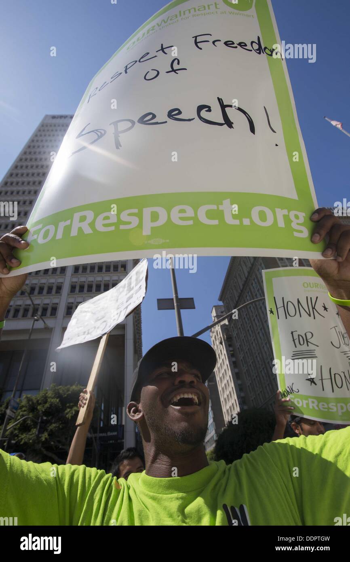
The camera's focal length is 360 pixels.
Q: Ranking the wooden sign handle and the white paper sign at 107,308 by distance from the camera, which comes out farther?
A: the white paper sign
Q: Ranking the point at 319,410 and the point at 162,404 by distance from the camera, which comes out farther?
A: the point at 319,410
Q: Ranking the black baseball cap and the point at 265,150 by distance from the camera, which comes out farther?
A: the black baseball cap
